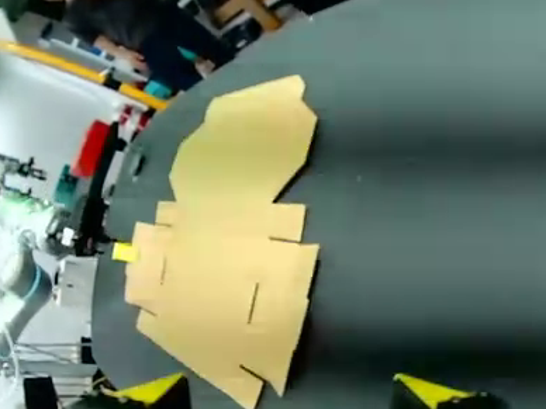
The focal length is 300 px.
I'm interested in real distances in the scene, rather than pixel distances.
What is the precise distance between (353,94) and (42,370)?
83.63 inches

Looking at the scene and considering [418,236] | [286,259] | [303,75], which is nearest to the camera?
[418,236]

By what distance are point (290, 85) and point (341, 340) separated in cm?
32.8

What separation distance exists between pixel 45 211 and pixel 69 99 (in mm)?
3255

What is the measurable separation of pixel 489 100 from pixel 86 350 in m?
2.35

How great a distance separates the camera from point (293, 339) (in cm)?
24.8

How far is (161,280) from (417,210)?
39.2 cm

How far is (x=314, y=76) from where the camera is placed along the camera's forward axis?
364mm

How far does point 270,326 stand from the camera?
27.1cm

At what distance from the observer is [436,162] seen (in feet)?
0.72

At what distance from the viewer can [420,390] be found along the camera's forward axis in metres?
0.07

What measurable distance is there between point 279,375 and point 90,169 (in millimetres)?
1504

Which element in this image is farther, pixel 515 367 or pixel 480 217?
pixel 480 217

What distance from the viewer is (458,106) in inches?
8.66

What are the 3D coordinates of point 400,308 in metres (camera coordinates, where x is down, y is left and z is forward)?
(0.076, -0.097, 0.199)

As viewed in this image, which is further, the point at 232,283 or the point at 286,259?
the point at 232,283

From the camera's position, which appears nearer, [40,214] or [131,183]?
[40,214]

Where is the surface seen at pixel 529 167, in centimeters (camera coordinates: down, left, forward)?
(-4.2, -19.4, 16.3)

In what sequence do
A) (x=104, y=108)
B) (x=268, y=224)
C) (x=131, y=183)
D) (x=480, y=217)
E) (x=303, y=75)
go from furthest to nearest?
(x=104, y=108), (x=131, y=183), (x=303, y=75), (x=268, y=224), (x=480, y=217)

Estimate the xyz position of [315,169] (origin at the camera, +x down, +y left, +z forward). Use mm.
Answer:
(-37, -44, 305)

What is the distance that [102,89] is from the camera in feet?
9.38

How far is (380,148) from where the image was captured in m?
0.26

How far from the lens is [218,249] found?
36.5cm
